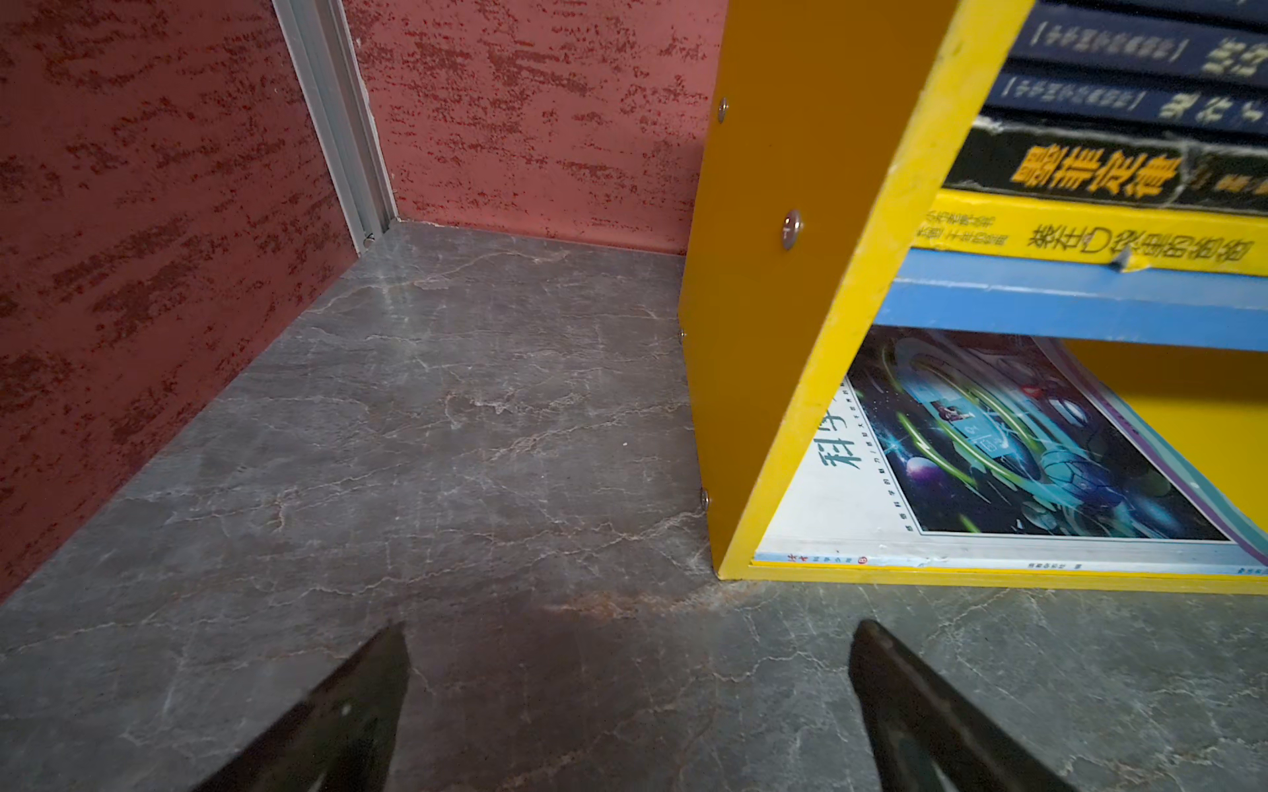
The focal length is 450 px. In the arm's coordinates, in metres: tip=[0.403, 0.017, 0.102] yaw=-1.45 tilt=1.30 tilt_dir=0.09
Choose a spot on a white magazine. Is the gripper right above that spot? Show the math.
White magazine: at (994, 453)
Where the gripper would land: (603, 759)
Error right in the image ≈ 0.209 m
Error up in the image ≈ 0.123 m
Image right, in the arm's axes = (cos(yaw), sin(yaw)) = (cos(-1.45), sin(-1.45)) = (0.121, -0.993)
Image up, in the arm's axes = (-sin(yaw), cos(yaw)) = (0.993, 0.121)
Move = error right · image right + error up · image up = 0.209 · (0.121, -0.993) + 0.123 · (0.993, 0.121) = (0.147, -0.193) m
Target = tip + move = (0.403, 0.017) + (0.147, -0.193) = (0.550, -0.176) m
Distance to move = √(0.147² + (-0.193)²) = 0.243 m
Lined up (within 0.02 m)? 0.243 ≥ 0.02, so no
